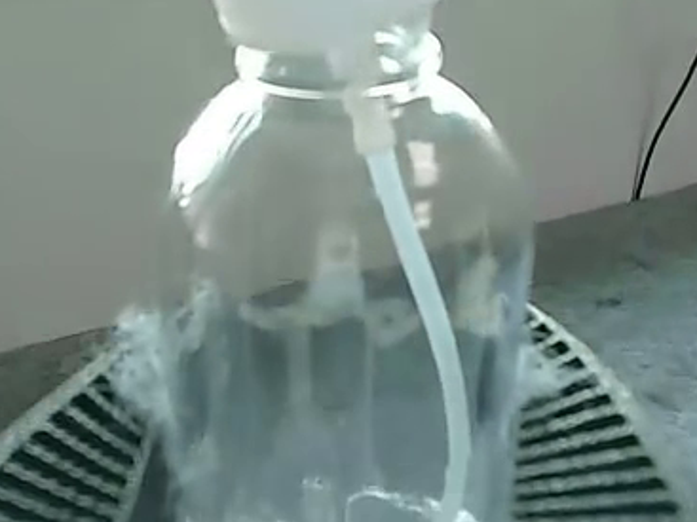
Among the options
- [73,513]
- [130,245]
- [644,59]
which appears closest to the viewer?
[73,513]

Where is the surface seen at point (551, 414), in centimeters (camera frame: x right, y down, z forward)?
(2.3, 1.7, 10.3)

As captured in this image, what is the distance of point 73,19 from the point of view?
423mm

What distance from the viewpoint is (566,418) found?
0.334 feet

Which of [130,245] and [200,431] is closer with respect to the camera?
[200,431]

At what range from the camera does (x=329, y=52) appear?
0.310 feet

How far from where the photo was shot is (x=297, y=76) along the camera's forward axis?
97 mm

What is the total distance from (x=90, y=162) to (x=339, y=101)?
0.387 m

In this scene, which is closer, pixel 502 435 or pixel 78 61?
pixel 502 435

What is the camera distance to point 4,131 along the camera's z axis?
42.5 centimetres

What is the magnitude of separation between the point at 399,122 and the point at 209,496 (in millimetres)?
53

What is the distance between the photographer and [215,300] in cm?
10.3

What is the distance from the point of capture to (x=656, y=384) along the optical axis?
17.98 inches

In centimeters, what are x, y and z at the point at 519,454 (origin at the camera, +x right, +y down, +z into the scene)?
(1.8, 2.1, 9.9)

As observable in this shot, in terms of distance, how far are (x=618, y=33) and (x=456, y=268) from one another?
0.584 m

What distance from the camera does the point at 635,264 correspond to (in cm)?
59.0

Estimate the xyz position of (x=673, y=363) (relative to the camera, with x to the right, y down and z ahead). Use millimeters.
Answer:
(168, 52, 475)

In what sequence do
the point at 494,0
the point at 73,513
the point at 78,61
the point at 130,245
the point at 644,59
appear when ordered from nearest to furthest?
the point at 73,513 < the point at 78,61 < the point at 130,245 < the point at 494,0 < the point at 644,59

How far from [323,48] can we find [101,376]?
0.164ft

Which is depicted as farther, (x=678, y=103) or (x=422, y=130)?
(x=678, y=103)

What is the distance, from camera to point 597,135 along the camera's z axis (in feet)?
2.161
